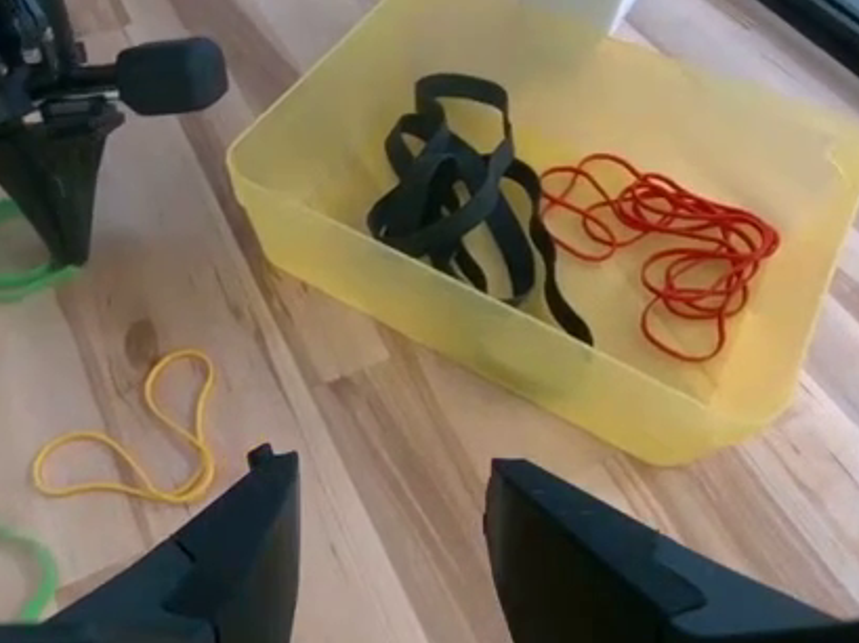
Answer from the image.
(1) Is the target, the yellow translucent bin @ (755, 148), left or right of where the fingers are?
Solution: Right, no doubt.
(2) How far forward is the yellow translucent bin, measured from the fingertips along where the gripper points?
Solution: 29.5 cm along the approach axis.
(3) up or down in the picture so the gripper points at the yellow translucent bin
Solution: It's up.
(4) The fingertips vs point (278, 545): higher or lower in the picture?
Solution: In the picture, the fingertips appear higher than point (278, 545).
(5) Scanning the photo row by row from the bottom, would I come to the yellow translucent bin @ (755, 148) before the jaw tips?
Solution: No.
